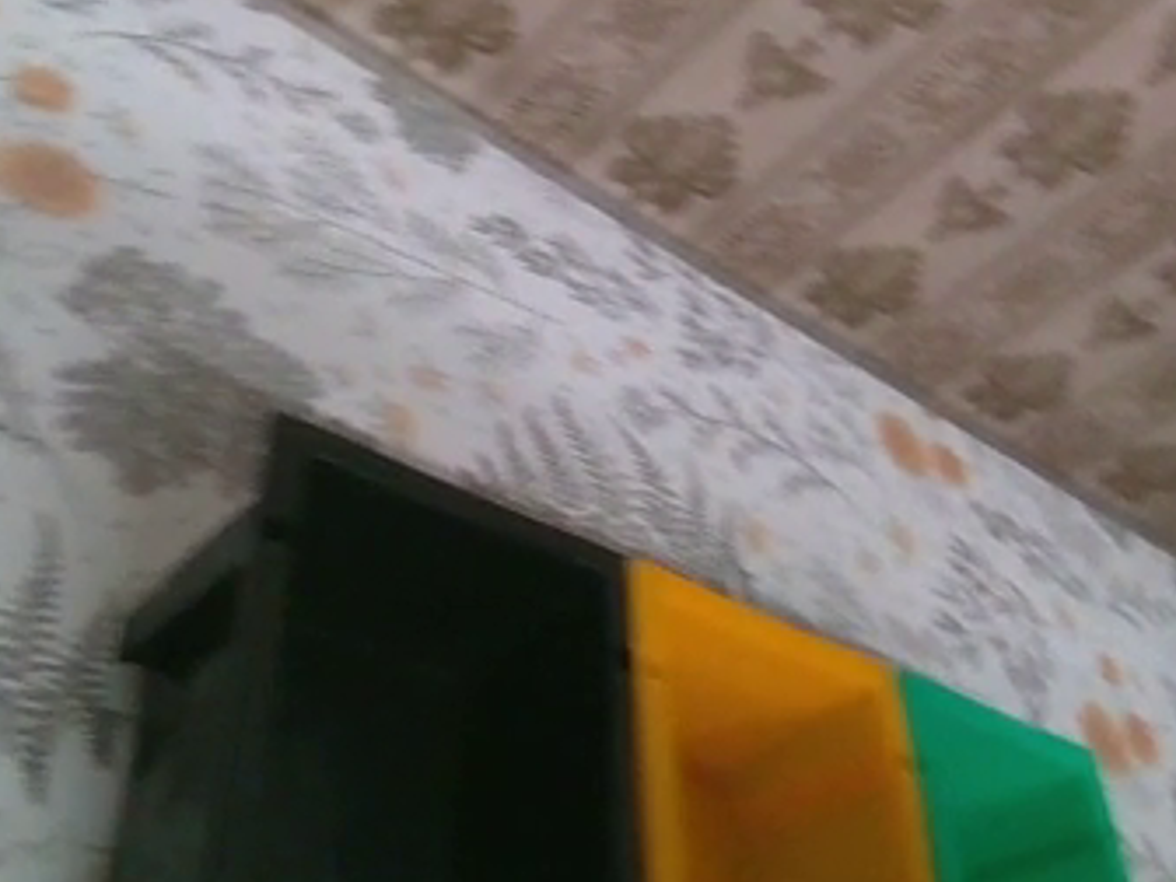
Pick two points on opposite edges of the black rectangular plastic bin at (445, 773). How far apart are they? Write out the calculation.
True size ≈ 12.5 cm
Opposite edges: (134, 773), (631, 773)
Apparent size = 631 − 134 = 497 px
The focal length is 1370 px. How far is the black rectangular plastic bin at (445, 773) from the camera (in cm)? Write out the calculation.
Distance = focal length × true size / apparent size = 1370 × 12.5 / 497 = 34.5 cm
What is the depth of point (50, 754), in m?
0.340
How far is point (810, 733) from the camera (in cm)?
46.8
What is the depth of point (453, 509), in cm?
37.0
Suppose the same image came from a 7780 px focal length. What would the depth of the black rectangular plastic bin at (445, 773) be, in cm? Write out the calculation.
Distance = focal length × true size / apparent size = 7780 × 12.5 / 497 = 195.7 cm
